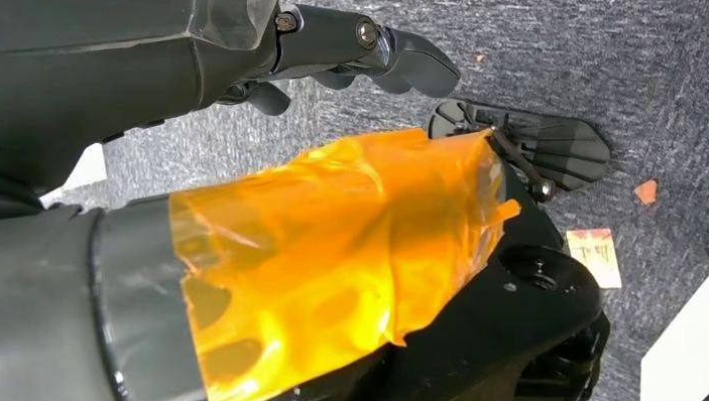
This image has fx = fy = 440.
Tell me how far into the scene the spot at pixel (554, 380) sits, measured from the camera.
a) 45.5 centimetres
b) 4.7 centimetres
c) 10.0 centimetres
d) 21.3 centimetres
d)
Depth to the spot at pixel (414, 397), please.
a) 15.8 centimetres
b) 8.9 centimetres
a)
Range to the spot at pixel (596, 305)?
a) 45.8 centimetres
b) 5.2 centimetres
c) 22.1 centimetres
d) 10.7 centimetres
c)
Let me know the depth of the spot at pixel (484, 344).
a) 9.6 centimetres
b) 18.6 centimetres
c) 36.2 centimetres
b)
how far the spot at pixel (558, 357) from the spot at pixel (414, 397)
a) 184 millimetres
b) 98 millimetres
b)
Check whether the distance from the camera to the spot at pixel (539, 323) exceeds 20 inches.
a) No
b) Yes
a)
